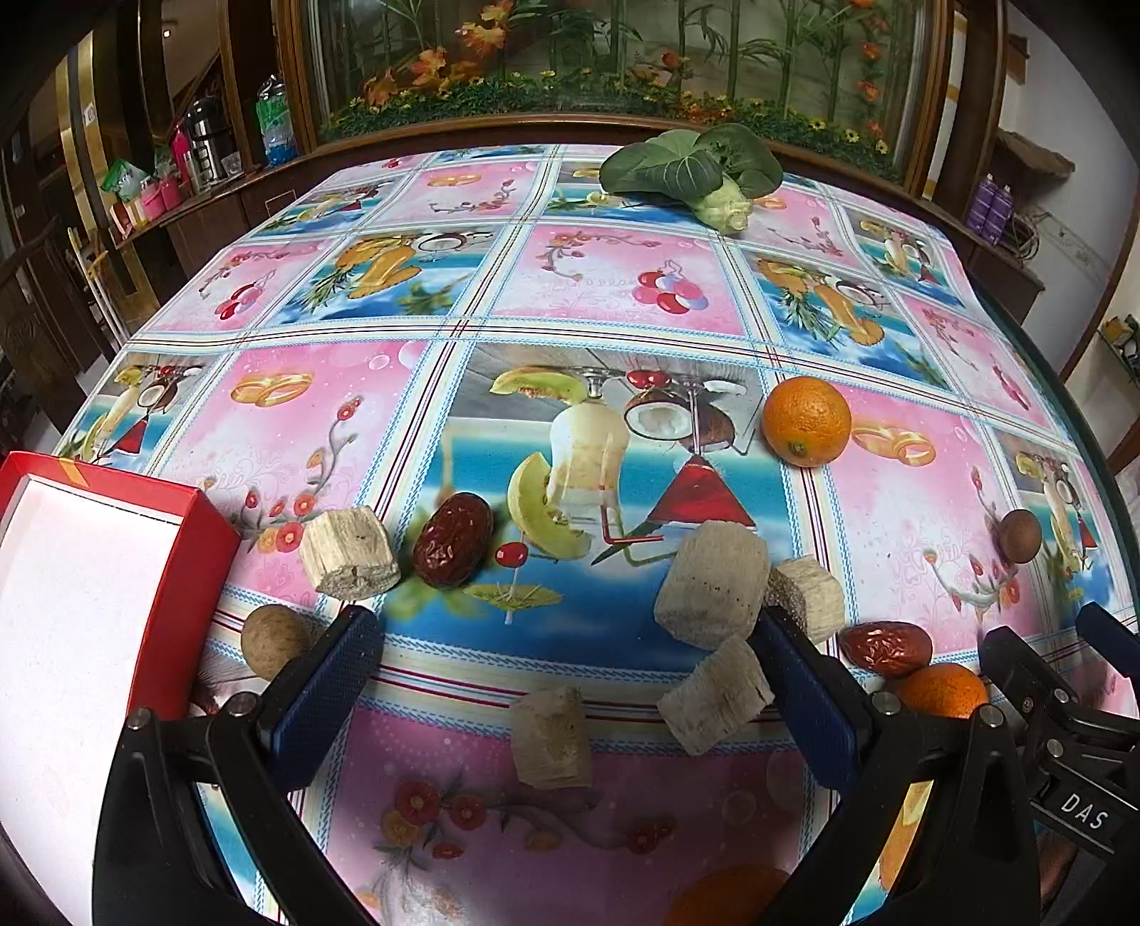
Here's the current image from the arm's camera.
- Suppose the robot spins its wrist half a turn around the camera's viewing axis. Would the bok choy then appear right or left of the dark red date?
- left
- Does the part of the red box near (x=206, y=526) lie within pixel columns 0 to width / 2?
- yes
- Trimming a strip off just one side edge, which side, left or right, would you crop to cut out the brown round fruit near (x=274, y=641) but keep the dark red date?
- left
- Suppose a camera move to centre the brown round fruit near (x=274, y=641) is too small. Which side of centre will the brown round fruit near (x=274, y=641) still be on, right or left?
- left
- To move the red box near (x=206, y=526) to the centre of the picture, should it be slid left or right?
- right
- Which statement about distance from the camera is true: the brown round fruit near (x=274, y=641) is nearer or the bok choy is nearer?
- the brown round fruit is nearer
